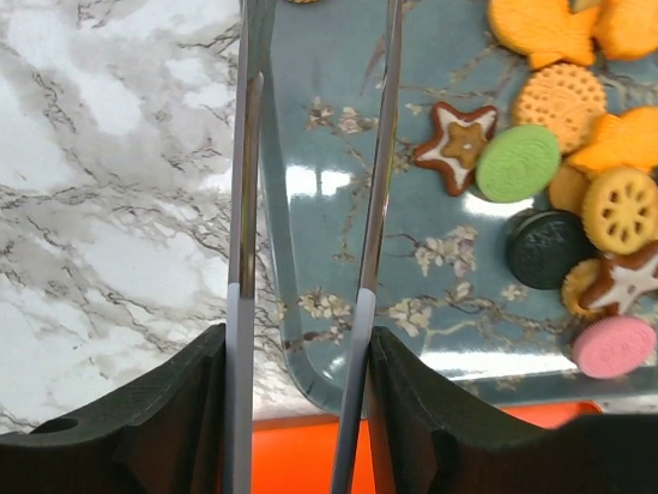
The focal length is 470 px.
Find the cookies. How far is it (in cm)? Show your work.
Position in the image: (581, 163)
Opposite edges: (619, 115), (626, 166)
Span in pixels = √((626 − 619)² + (166 − 115)²) = 51 px
Actual span ≈ 2.6 cm
Distance = focal length × actual span / span in pixels = 470 × 2.6 / 51 = 24.0 cm
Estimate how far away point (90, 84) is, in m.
0.278
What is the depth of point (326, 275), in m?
0.285
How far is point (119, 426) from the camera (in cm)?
7.1
